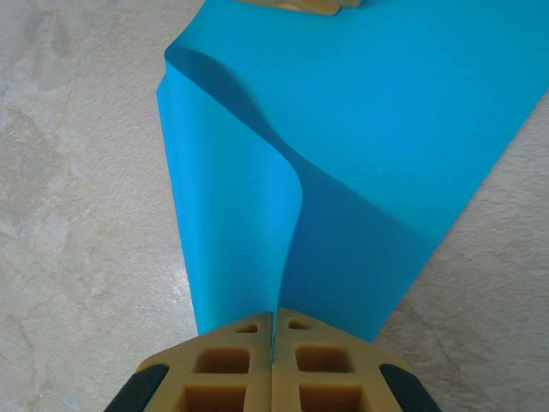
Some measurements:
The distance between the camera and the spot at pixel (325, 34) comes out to 8.9 centimeters.
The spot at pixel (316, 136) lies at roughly 9.0 centimeters from the camera.
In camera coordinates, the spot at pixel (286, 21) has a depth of 9.4 centimeters.
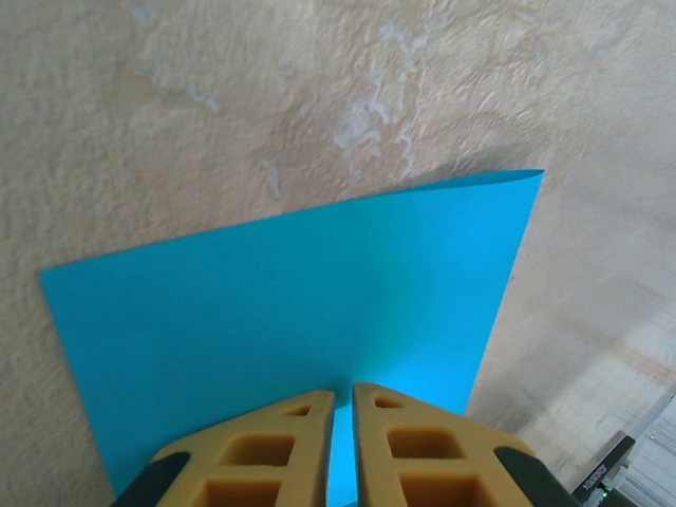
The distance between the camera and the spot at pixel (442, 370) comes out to 11.7 centimeters.
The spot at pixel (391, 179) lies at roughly 7.5 centimeters from the camera.
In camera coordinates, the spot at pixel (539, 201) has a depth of 11.2 centimeters.
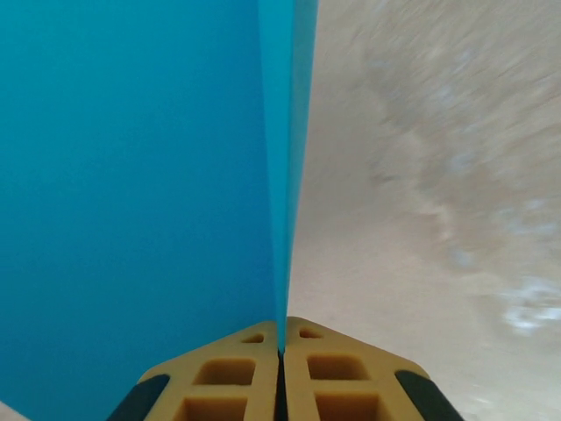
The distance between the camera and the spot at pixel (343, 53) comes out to 16.2 centimeters.
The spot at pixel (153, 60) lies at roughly 12.0 centimeters from the camera.
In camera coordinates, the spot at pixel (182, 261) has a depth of 12.3 centimeters.
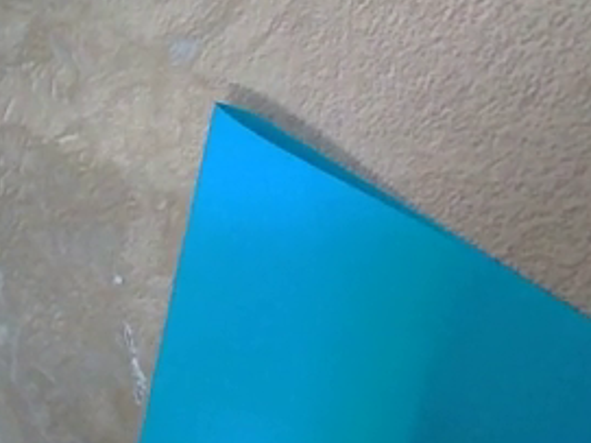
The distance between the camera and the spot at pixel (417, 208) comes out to 8.4 centimeters.
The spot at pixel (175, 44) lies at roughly 10.5 centimeters from the camera.
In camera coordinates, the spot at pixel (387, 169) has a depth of 8.6 centimeters.
